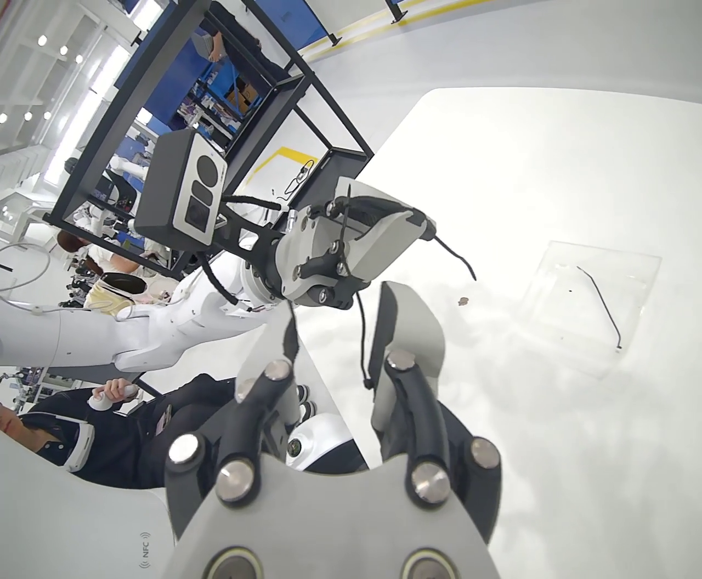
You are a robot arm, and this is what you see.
**Question:** How far is the strap at pixel x=363, y=336 from where the picture was taken (m)?
**Answer:** 0.425

**Question:** From this vantage point, how far off is the surface at x=539, y=366 (m)?
**Answer:** 0.267

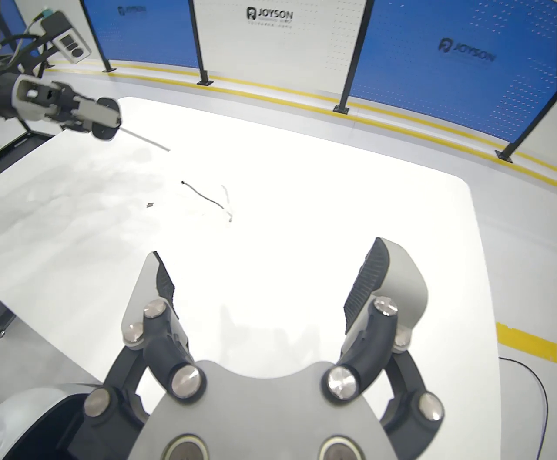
**Question:** How far is the surface at x=93, y=14 from where the picture was taken (m)?
**Answer:** 1.882

**Question:** From this vantage point, how far off is the surface at x=425, y=78 (m)?
**Answer:** 1.567

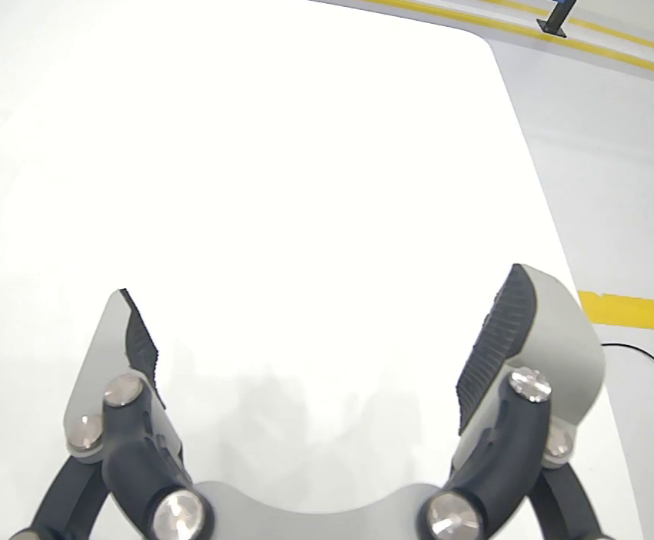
**Question:** How far is the surface at x=620, y=161 from where the picture was taken (m)?
**Answer:** 1.497

**Question:** From this vantage point, how far off is the surface at x=616, y=111 (m)?
**Answer:** 1.692

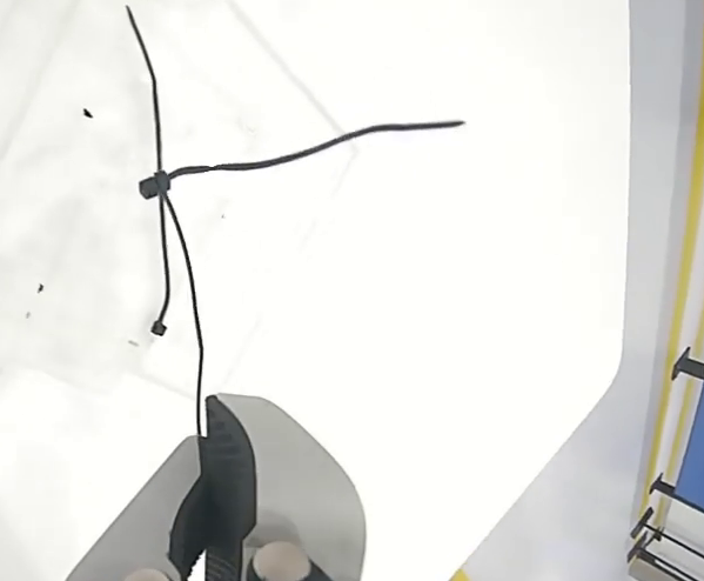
**Question:** How far is the surface at x=102, y=93 from where the picture was taken (m)?
**Answer:** 0.175

**Question:** From this vantage point, how far off is the surface at x=272, y=148 (m)?
**Answer:** 0.228

